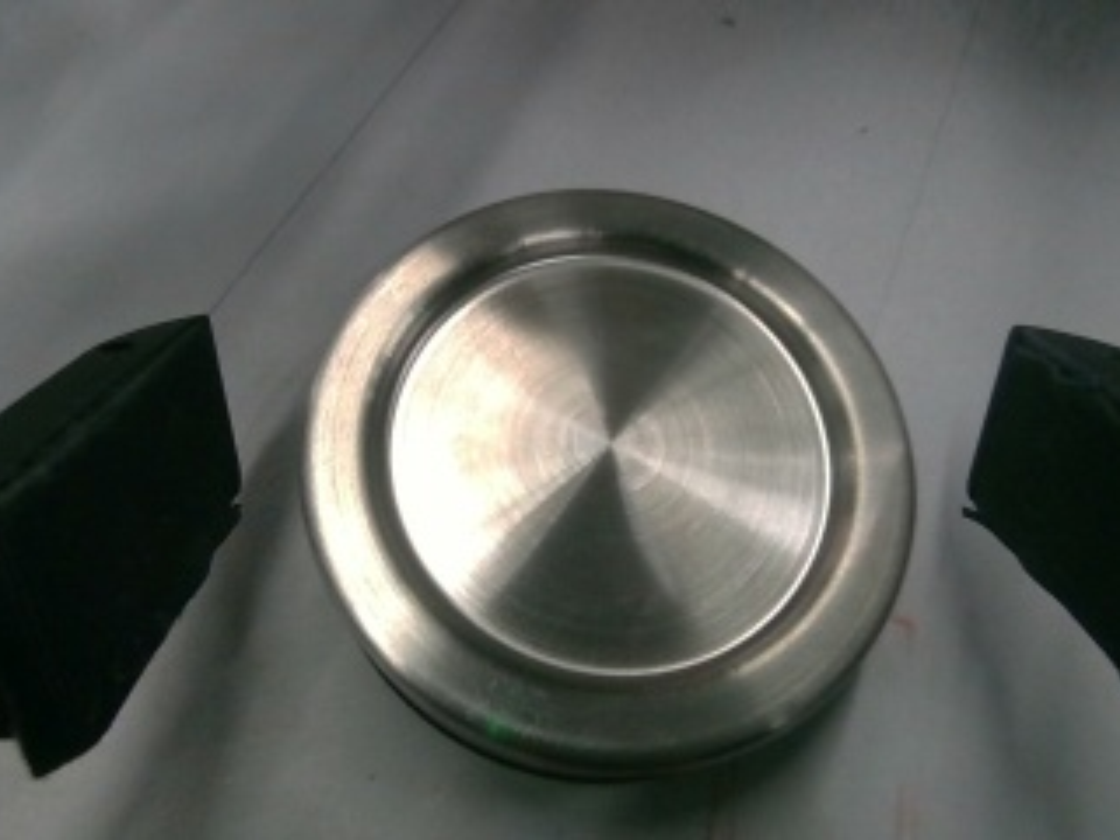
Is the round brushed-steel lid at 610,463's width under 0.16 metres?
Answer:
yep
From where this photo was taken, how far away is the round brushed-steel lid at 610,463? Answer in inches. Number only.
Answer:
3.5
